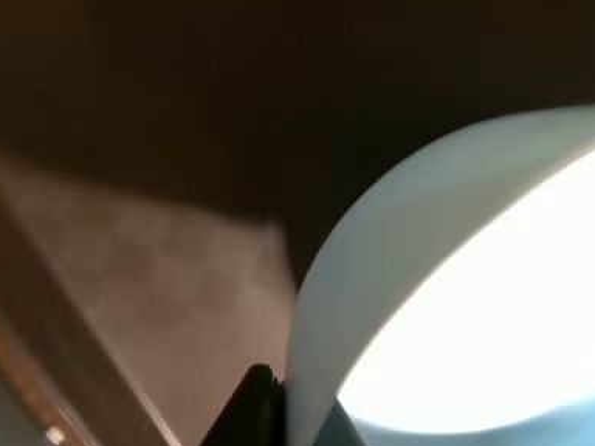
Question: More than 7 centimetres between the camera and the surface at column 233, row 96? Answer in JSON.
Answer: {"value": true}

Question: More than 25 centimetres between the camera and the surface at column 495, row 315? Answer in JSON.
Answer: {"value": false}

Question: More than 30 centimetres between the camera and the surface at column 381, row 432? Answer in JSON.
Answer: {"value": false}

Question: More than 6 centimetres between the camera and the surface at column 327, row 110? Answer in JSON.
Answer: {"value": true}

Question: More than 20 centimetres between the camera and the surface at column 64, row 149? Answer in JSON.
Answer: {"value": false}

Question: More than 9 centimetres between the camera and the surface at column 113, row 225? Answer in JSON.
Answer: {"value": true}

